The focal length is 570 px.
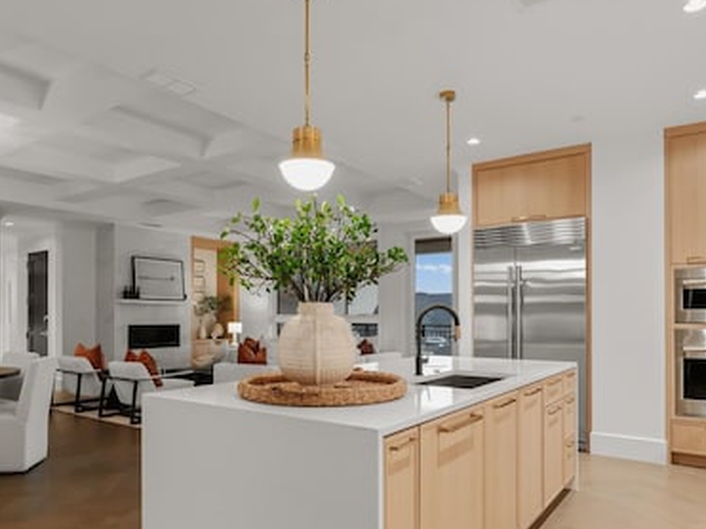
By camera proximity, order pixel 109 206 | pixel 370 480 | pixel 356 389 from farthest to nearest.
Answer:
pixel 109 206
pixel 356 389
pixel 370 480

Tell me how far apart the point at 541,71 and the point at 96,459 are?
175 inches

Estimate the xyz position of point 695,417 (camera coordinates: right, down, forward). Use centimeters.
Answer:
(264, 118, 424)

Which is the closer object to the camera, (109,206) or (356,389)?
(356,389)

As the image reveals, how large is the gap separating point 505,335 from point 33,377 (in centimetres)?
394

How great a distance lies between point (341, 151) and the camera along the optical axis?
5300 mm

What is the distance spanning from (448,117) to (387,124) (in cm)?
50

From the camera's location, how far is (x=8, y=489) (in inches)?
153

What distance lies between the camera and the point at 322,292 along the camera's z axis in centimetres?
212

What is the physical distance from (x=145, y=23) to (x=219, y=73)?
636mm

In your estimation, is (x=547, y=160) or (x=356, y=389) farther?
(x=547, y=160)

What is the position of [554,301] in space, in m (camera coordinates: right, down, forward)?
(1.77, 0.33, 4.93)

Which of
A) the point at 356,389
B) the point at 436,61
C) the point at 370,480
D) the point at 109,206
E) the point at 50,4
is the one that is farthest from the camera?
the point at 109,206

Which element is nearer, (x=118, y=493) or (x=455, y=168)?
(x=118, y=493)

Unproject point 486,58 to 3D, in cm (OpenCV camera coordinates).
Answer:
(76, -116, 332)

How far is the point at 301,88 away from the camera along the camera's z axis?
12.5 feet

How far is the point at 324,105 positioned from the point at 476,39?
1.31 m

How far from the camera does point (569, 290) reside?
4.87m

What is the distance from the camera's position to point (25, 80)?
4.17 metres

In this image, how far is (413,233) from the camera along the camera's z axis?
9.29 m

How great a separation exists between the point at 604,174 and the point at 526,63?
183cm

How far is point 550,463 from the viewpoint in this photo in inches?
123

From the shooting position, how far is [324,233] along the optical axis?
206 cm
